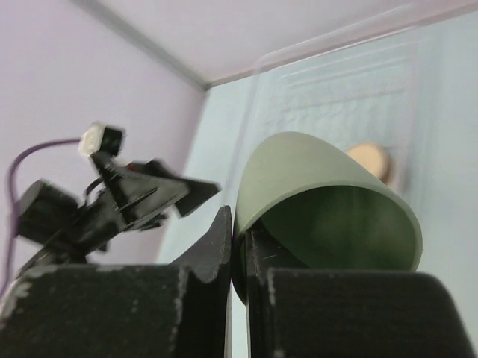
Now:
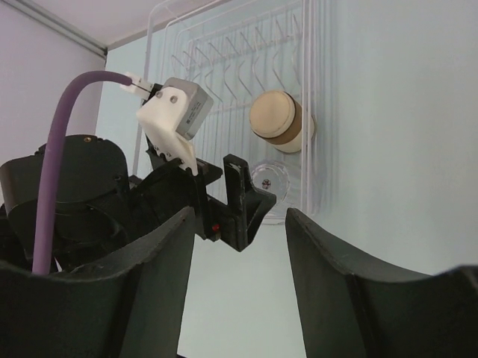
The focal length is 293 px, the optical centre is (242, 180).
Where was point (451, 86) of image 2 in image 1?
out of view
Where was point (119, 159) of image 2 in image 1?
moved
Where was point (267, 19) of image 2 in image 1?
[367, 73]
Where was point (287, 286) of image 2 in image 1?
hidden
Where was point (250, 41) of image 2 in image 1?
[347, 91]
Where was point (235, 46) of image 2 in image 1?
[331, 95]
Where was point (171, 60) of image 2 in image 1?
[268, 100]
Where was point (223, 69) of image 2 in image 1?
[317, 115]
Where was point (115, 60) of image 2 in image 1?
[217, 95]
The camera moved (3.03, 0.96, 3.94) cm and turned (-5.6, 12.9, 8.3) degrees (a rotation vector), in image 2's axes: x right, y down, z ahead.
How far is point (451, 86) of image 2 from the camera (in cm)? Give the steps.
In image 1: out of view, so can't triangulate
Estimated depth ≈ 36.7 cm
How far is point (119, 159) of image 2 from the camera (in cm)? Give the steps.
In image 1: it moved, so can't triangulate
Estimated depth ≈ 18.8 cm
